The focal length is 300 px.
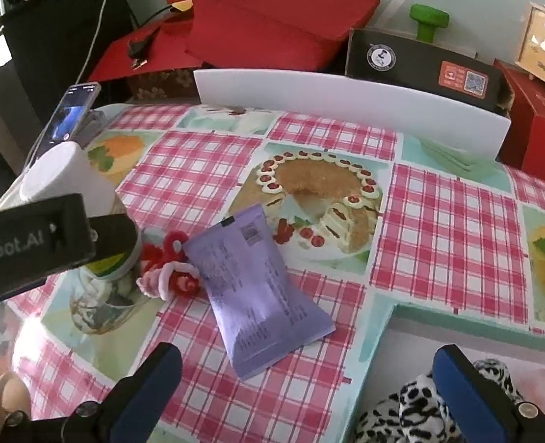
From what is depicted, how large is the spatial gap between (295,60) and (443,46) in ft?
1.158

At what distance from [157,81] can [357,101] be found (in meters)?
0.448

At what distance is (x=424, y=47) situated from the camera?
0.254 meters

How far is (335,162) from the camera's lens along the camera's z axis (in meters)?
0.255

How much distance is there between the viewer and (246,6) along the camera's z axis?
0.997 ft

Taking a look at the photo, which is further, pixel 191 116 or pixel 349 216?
pixel 191 116

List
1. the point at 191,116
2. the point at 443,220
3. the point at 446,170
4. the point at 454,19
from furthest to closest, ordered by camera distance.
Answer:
the point at 454,19, the point at 191,116, the point at 446,170, the point at 443,220

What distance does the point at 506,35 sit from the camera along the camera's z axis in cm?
35.5

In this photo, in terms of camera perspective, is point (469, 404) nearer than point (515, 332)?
Yes

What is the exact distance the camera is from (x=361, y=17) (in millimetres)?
338

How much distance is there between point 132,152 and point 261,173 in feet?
0.541

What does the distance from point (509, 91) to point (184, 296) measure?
389mm

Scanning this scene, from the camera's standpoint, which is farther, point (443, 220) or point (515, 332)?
point (443, 220)

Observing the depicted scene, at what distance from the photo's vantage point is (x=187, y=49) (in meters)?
0.374

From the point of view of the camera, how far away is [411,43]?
0.257m

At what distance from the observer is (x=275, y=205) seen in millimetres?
235

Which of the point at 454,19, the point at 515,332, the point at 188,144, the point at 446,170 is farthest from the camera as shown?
the point at 454,19

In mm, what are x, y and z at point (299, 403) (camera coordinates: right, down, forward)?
(13, 97, 140)

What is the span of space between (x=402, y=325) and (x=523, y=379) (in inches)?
3.45

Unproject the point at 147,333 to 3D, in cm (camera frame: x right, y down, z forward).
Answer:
(-8.5, 7.2, 17.9)

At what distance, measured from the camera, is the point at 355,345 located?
6.23 inches

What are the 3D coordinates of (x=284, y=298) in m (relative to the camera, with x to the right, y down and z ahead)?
(0.006, 0.043, 0.164)

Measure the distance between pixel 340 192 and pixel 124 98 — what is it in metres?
0.633
